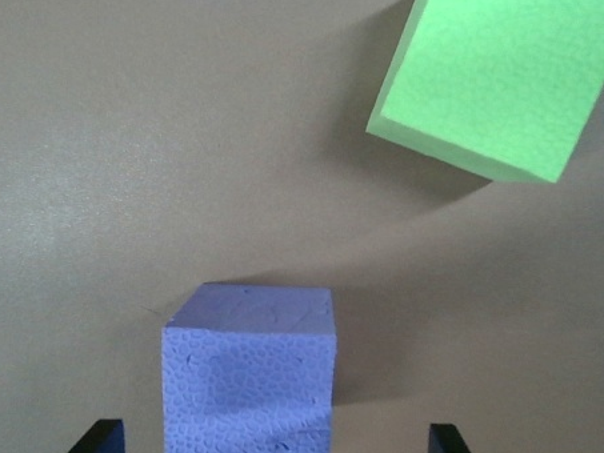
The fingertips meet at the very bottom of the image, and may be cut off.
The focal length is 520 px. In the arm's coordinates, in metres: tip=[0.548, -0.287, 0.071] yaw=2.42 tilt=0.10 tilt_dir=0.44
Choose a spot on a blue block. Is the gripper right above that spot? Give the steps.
Blue block: at (247, 348)
Where the gripper would land: (281, 424)
Gap right in the picture ≈ -0.010 m
Gap up in the picture ≈ 0.028 m
Picture right, in the arm's axes = (cos(yaw), sin(yaw)) = (cos(2.42), sin(2.42)) = (-0.751, 0.661)
Picture up, in the arm's axes = (-sin(yaw), cos(yaw)) = (-0.661, -0.751)
Move = gap right · picture right + gap up · picture up = -0.010 · (-0.751, 0.661) + 0.028 · (-0.661, -0.751) = (-0.011, -0.028) m
New position = tip + move = (0.548, -0.287) + (-0.011, -0.028) = (0.537, -0.315) m
Length of the move = √((-0.011)² + (-0.028)²) = 0.030 m
Lined up (within 0.02 m)? 0.030 ≥ 0.02, so no
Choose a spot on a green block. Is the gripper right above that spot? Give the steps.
Green block: at (514, 37)
Where the gripper would land: (281, 424)
Gap right in the picture ≈ 0.073 m
Gap up in the picture ≈ 0.126 m
Picture right, in the arm's axes = (cos(yaw), sin(yaw)) = (cos(2.42), sin(2.42)) = (-0.751, 0.661)
Picture up, in the arm's axes = (-sin(yaw), cos(yaw)) = (-0.661, -0.751)
Move = gap right · picture right + gap up · picture up = 0.073 · (-0.751, 0.661) + 0.126 · (-0.661, -0.751) = (-0.138, -0.046) m
New position = tip + move = (0.548, -0.287) + (-0.138, -0.046) = (0.410, -0.333) m
Length of the move = √((-0.138)² + (-0.046)²) = 0.145 m
Lined up (within 0.02 m)? 0.145 ≥ 0.02, so no
